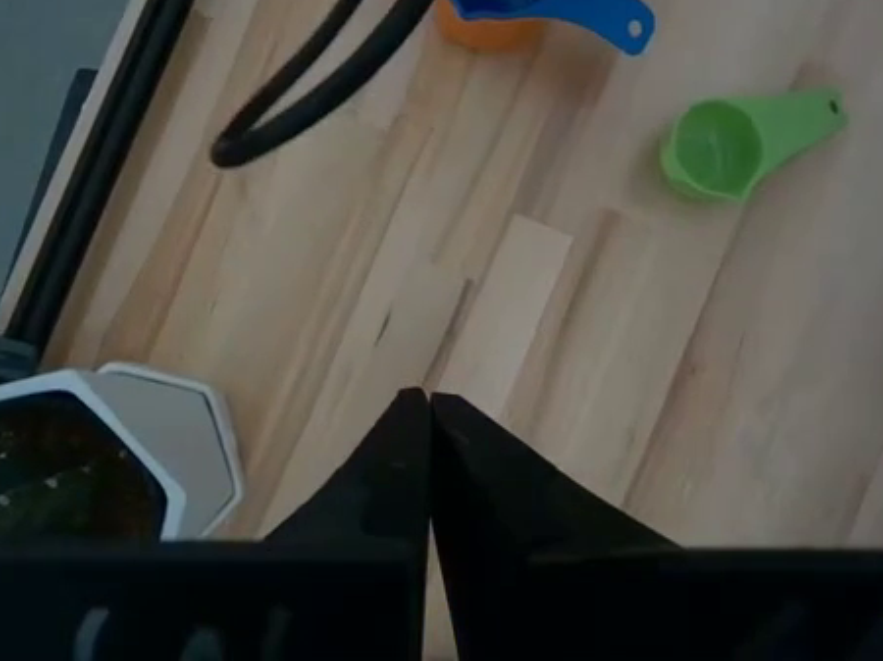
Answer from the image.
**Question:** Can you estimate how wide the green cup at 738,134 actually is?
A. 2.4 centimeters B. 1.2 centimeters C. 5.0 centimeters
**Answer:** C

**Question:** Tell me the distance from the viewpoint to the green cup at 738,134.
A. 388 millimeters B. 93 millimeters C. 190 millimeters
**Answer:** A

